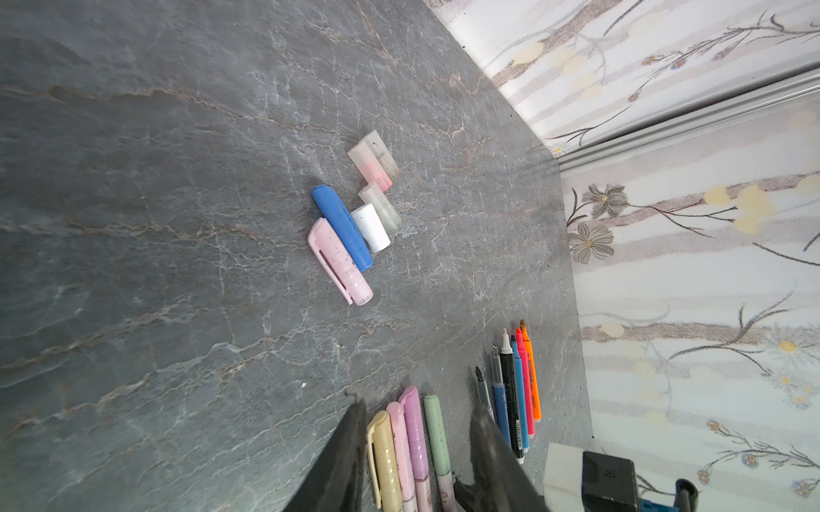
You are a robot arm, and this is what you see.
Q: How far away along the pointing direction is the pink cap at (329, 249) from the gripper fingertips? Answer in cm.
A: about 9.2 cm
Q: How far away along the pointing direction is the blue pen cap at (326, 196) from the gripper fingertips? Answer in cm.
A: about 10.8 cm
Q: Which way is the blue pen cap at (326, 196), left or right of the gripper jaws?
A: left
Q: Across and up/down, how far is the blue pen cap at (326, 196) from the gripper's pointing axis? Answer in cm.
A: left: 5.5 cm, up: 3.8 cm
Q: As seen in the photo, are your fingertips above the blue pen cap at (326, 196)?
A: no
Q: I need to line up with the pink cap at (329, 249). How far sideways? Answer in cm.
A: left: 5.2 cm
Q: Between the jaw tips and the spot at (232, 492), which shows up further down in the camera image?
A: the spot at (232, 492)
